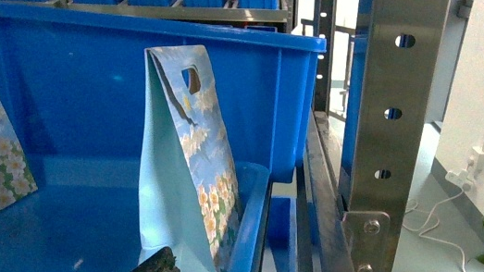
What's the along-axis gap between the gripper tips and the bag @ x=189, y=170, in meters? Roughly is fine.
0.13 metres.
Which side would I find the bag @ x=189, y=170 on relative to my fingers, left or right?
Left.
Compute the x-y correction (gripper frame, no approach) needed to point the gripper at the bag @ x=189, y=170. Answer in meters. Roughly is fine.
Left: 0.08 metres; down: 0.04 metres.
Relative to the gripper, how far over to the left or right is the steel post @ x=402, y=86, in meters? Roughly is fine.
Right: 0.06 metres.
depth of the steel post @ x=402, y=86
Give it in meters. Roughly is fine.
0.25 metres.
